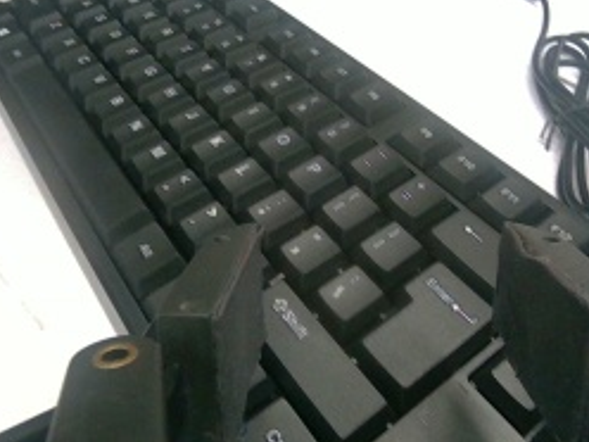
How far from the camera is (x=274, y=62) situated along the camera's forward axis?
0.213 m

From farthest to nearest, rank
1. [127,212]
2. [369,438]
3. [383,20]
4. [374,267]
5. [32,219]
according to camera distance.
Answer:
[383,20]
[32,219]
[127,212]
[374,267]
[369,438]

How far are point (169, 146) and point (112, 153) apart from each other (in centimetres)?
2.5

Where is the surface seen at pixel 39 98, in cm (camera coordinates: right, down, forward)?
(-10.3, -4.9, 21.8)

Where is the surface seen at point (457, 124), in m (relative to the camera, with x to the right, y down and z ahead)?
(0.069, -0.040, 0.214)

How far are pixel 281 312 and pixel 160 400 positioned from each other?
0.260 ft

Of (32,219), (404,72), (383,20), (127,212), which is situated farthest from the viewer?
(383,20)

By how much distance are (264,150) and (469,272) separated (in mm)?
80

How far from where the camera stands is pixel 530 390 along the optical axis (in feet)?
0.275

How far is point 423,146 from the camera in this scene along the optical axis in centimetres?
17.2

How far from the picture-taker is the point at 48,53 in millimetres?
239

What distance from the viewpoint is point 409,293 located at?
5.43 inches

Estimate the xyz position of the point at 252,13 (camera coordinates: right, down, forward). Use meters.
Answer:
(-0.018, -0.095, 0.240)

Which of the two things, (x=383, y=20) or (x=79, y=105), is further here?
(x=383, y=20)

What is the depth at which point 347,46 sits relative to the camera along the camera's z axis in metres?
0.258

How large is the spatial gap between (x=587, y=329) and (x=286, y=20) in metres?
0.208

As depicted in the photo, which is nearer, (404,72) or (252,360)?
(252,360)

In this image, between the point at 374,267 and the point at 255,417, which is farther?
the point at 374,267

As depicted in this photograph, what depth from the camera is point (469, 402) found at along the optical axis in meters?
0.121

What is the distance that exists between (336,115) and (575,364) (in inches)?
5.37

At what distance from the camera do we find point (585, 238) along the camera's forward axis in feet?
0.468

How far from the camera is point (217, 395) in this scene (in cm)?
7.3
